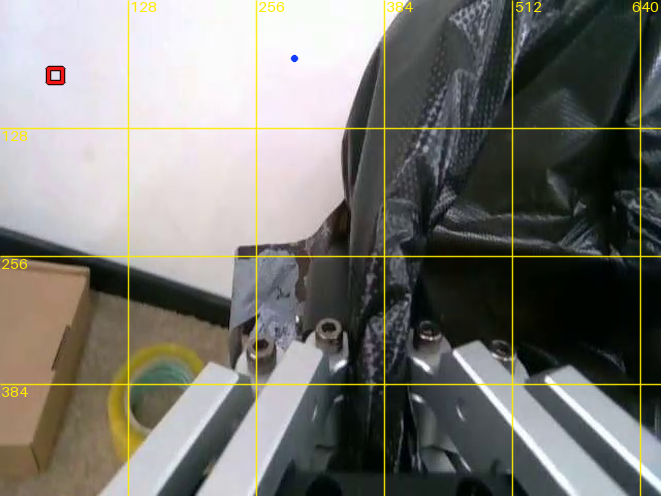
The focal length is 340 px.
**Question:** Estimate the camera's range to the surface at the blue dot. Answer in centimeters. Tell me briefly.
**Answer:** Somewhere near 37.1 cm.

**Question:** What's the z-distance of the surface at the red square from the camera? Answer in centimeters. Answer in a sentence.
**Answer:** It's 37.4 cm away.

